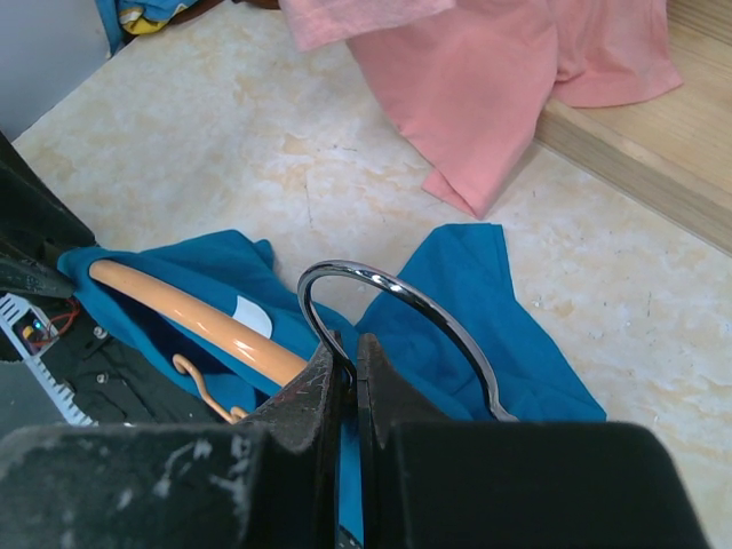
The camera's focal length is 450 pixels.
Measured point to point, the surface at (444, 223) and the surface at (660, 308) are 22 centimeters apart.
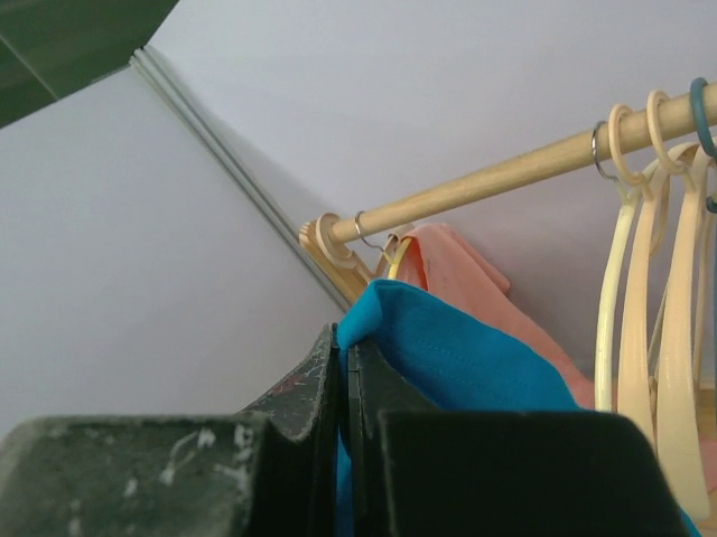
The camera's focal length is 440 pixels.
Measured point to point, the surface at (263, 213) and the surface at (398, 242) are 42 centimeters apart.
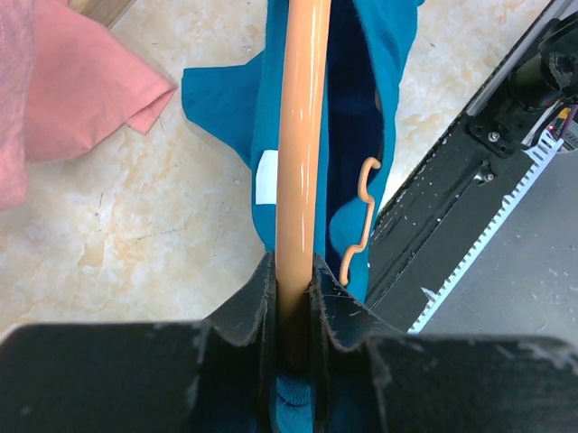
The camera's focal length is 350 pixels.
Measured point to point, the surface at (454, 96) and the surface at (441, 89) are 2 centimeters apart.
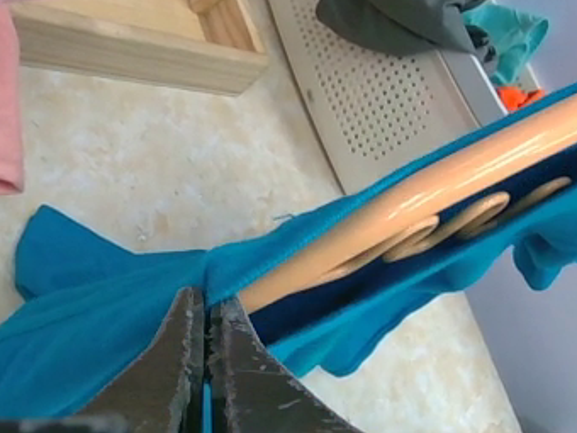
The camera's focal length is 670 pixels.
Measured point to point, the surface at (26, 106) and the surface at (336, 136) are 35 centimeters apart.
